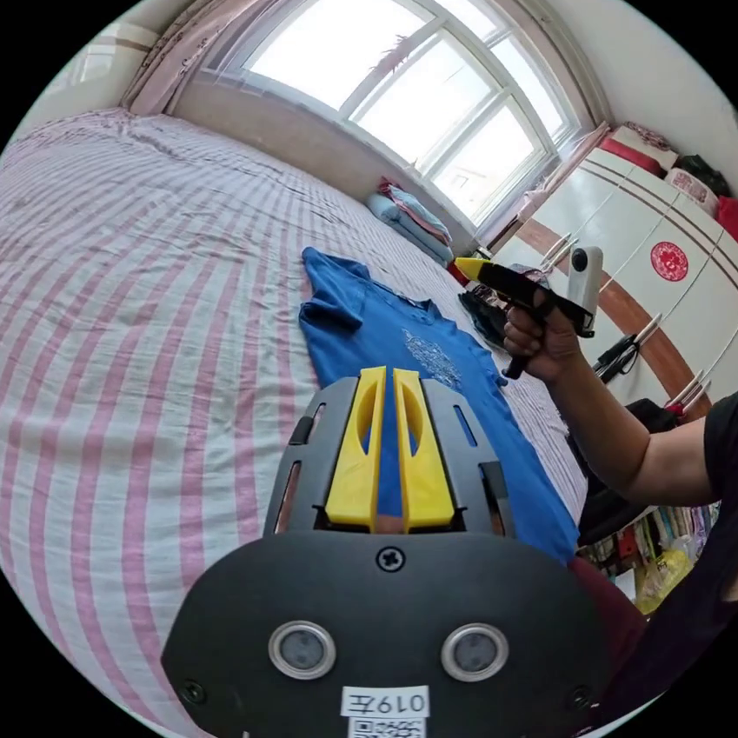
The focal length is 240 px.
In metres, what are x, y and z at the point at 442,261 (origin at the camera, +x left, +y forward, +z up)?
(-1.006, 3.092, 1.487)

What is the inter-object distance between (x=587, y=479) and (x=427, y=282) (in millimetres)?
1938

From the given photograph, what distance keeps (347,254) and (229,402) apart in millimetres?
976

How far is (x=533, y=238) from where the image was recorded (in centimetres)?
334.2

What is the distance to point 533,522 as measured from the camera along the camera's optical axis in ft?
1.745

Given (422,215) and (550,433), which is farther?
(422,215)

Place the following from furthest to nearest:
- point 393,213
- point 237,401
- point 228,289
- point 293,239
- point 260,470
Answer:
point 393,213
point 293,239
point 228,289
point 237,401
point 260,470

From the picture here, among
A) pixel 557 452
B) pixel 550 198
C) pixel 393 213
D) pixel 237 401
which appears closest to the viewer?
pixel 237 401

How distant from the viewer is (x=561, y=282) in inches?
113.62

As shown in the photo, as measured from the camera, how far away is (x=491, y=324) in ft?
5.567

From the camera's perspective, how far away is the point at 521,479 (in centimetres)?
65.8

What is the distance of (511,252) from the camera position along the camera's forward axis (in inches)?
144.80

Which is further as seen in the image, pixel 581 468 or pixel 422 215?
pixel 422 215

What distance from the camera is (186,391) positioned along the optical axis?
0.295 metres

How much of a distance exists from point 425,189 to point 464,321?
9.713 ft

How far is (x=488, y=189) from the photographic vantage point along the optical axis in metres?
3.789

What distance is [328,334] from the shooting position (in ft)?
1.873

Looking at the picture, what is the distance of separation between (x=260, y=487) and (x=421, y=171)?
4.665 m

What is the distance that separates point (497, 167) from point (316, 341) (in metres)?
5.510

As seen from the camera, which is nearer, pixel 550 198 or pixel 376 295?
pixel 376 295

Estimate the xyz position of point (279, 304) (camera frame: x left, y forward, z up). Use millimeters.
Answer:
(218, 563, 155)

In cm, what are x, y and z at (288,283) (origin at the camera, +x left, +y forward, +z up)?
(22.9, 64.7, 23.8)

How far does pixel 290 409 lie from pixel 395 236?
94.50 inches
